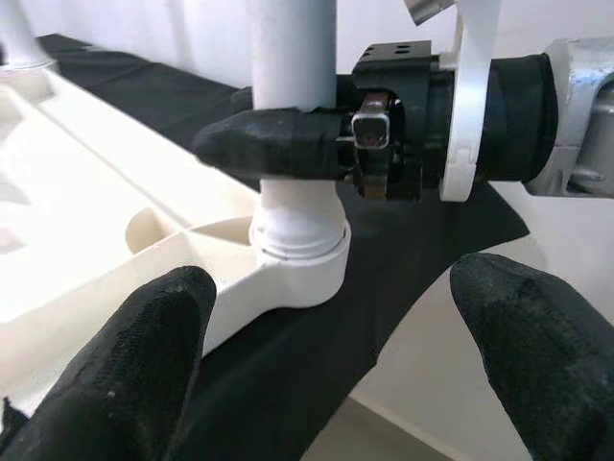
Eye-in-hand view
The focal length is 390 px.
Straight-line distance, the leg at [293, 58] to the surface at [173, 13]: 0.631 metres.
From the lens, the leg at [293, 58] is about 0.146 metres away.
Comparing how far the surface at [163, 294] and the surface at [432, 65] are from the camera, the farther is the surface at [432, 65].
As the crow flies, the surface at [144, 327] to the surface at [600, 331] is 0.078 metres.
The distance separating the surface at [467, 270] and the surface at [432, 65] is roughly 0.082 metres.
Between the surface at [163, 294] and the surface at [470, 171], the distance is 0.111 metres.
In camera coordinates, the surface at [600, 331] has a depth of 0.064 metres.
The distance from the camera to the surface at [467, 270] exceeds that to the surface at [144, 327] by 0.027 metres.
